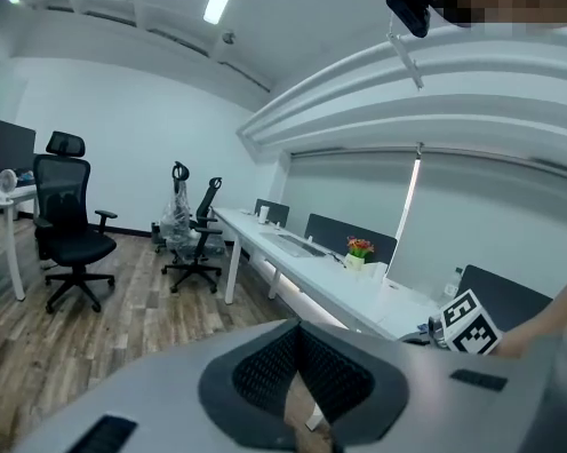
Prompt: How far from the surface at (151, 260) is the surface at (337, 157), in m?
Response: approximately 2.51 meters

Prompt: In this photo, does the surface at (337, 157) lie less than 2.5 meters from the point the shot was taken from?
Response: yes

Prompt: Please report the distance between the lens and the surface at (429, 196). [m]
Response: approximately 1.01 meters

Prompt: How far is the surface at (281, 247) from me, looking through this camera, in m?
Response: approximately 1.03 meters

